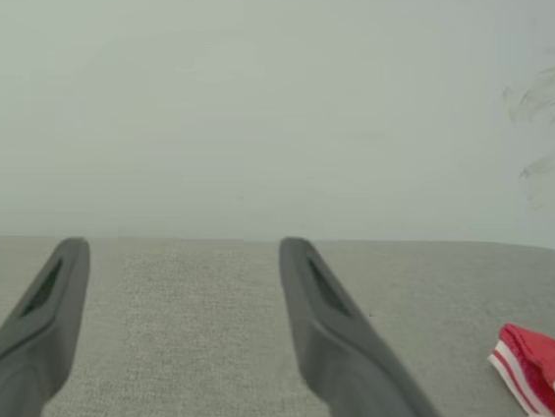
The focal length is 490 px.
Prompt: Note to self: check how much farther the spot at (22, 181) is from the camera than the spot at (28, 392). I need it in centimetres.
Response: 57.3 cm

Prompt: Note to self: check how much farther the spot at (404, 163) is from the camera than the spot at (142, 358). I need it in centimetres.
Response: 36.5 cm

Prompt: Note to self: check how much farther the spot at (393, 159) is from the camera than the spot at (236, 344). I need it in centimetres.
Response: 33.9 cm

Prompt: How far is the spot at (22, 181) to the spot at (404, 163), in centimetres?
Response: 52.7 cm

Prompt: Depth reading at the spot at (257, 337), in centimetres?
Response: 33.5 cm

